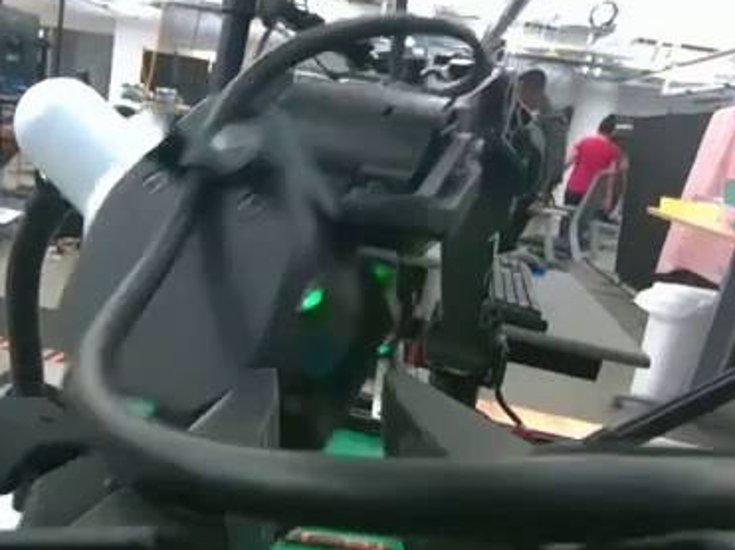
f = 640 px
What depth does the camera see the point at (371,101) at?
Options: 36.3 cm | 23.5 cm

23.5 cm

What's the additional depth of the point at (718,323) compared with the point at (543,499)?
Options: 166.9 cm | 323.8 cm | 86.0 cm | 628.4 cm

323.8 cm

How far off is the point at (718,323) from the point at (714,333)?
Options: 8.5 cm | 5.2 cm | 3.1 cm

5.2 cm

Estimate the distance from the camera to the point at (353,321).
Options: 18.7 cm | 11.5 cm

18.7 cm

